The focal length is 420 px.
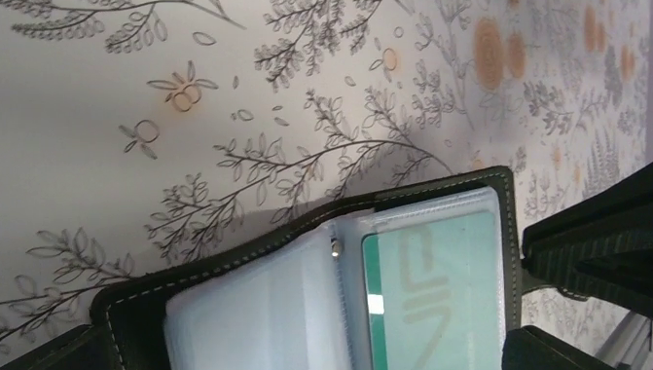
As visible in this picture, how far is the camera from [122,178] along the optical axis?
9.8cm

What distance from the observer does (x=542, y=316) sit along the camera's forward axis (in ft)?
1.061

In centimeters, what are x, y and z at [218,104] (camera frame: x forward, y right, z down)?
(11.7, -3.0, -2.2)

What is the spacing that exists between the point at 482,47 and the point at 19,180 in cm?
22.6

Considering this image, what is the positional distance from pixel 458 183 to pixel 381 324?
2.31 inches

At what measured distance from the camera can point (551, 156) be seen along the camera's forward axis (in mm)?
324

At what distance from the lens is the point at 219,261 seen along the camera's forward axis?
114mm

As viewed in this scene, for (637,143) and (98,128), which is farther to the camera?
(637,143)

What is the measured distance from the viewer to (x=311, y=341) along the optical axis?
0.132 metres

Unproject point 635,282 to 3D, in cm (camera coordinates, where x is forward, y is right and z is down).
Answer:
(17.2, 12.2, 3.9)

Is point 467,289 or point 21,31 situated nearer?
point 21,31

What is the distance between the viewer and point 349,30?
157 millimetres

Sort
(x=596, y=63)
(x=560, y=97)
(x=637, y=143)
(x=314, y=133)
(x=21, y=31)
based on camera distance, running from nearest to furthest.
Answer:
(x=21, y=31) < (x=314, y=133) < (x=560, y=97) < (x=596, y=63) < (x=637, y=143)

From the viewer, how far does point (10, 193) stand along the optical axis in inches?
3.22

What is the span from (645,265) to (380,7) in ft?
0.498

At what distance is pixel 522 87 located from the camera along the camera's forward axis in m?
0.280

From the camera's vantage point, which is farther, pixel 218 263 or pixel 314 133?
pixel 314 133

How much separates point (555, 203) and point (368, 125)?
0.236 m

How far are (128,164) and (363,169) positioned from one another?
9.0 cm

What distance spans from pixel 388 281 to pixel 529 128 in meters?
0.198

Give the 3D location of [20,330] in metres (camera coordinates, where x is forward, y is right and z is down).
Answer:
(0.083, -0.064, 0.031)

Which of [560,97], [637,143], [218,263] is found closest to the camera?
[218,263]

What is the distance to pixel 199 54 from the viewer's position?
4.43 inches
